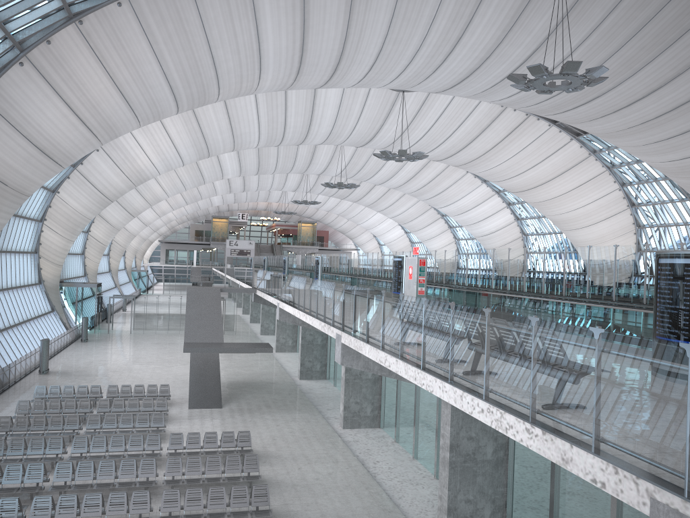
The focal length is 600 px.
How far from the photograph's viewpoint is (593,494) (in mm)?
11525

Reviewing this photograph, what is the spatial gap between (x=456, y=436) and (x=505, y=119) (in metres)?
37.1

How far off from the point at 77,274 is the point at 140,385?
3558cm

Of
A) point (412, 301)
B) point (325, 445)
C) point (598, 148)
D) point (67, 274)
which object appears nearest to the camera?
point (412, 301)

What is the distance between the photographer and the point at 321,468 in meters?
18.9

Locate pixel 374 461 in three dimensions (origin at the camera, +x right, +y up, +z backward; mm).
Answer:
(1011, -6802, -20139)

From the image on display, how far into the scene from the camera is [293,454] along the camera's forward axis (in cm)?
2021

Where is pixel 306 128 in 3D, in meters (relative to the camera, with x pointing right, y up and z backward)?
(-2.99, 10.23, -46.87)

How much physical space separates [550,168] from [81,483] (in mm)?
44268

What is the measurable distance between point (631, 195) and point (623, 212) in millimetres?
1917

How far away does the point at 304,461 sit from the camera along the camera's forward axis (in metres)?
19.5

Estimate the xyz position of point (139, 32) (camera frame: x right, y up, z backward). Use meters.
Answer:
(-8.18, 9.01, -23.75)

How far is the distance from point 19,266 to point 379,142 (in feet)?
94.9

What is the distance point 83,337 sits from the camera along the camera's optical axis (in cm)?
4379

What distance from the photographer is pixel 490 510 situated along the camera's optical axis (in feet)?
47.4

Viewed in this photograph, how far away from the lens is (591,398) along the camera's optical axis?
506 cm

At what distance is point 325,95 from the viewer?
43.2 m

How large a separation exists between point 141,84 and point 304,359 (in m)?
16.6

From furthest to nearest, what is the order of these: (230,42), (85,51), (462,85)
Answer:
(462,85) > (230,42) > (85,51)

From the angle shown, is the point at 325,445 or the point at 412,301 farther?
the point at 325,445

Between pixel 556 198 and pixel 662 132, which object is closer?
pixel 662 132

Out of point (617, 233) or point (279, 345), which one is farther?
point (617, 233)

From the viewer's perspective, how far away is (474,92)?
3539 cm
